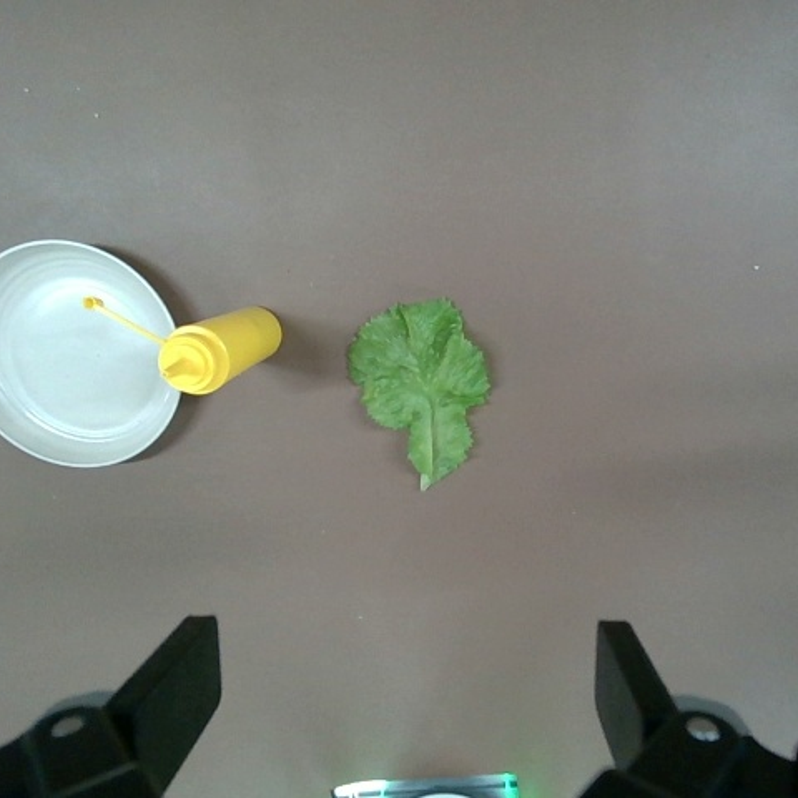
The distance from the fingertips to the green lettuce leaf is 41 centimeters.
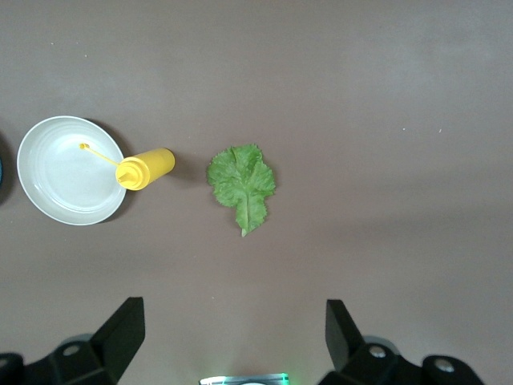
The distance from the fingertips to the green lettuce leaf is 41 centimeters.
